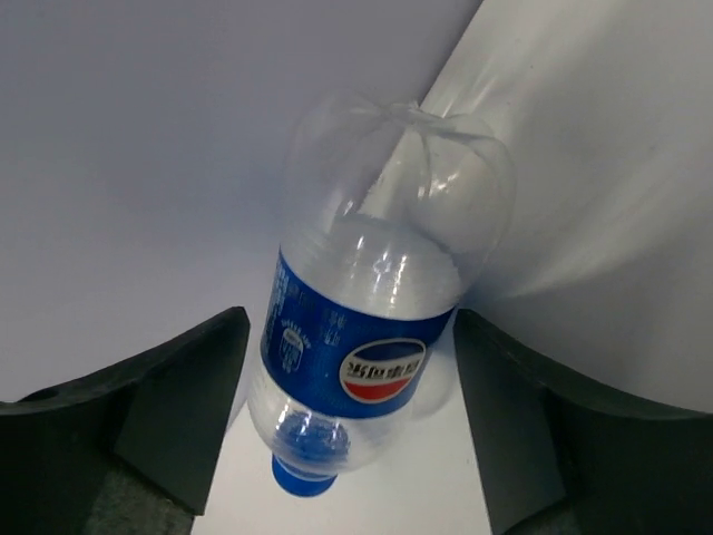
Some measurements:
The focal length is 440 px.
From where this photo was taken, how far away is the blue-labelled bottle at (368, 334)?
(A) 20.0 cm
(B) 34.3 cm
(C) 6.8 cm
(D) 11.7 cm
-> D
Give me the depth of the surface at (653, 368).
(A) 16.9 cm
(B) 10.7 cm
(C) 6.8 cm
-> B
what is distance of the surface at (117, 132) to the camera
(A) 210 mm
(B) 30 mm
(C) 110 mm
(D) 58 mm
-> C
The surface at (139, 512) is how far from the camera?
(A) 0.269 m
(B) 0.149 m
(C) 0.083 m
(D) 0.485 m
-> C
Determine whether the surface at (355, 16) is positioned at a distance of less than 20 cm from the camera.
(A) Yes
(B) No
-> A
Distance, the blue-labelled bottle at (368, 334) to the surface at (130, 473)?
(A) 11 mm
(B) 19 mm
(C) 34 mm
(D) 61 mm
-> D
